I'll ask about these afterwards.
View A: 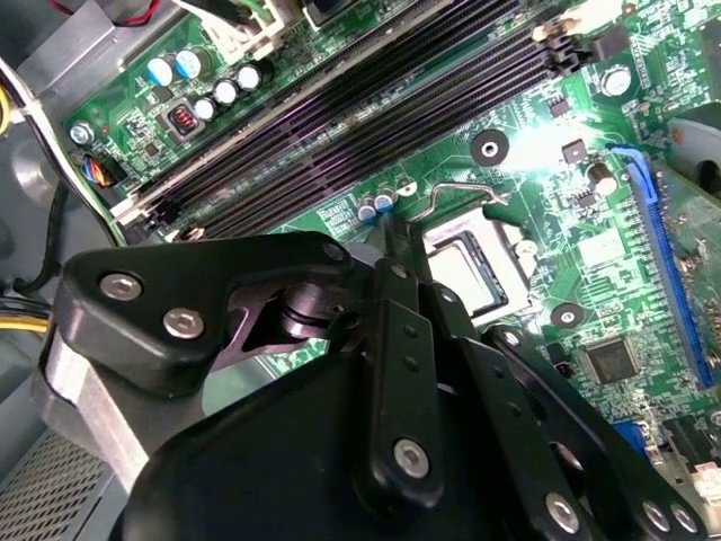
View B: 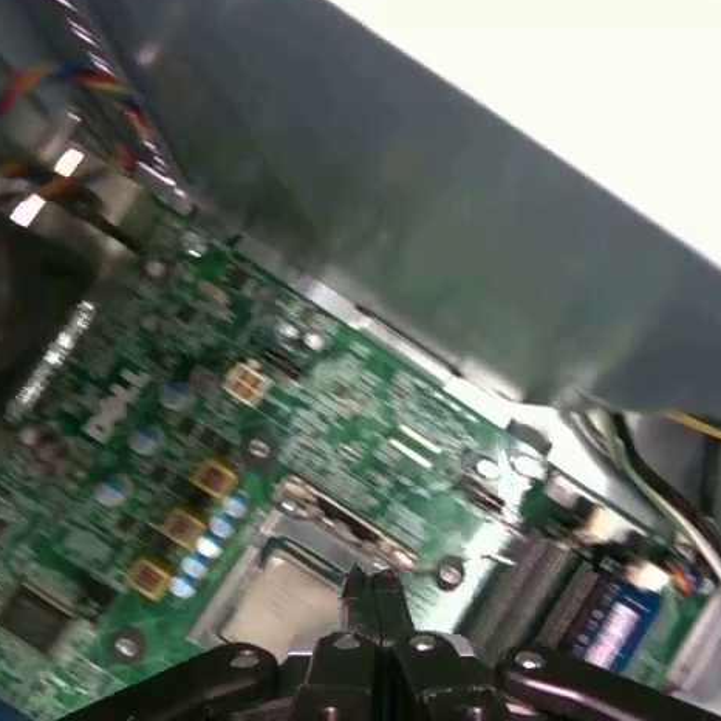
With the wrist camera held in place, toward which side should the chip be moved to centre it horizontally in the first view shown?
left
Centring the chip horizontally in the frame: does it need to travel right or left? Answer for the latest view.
right
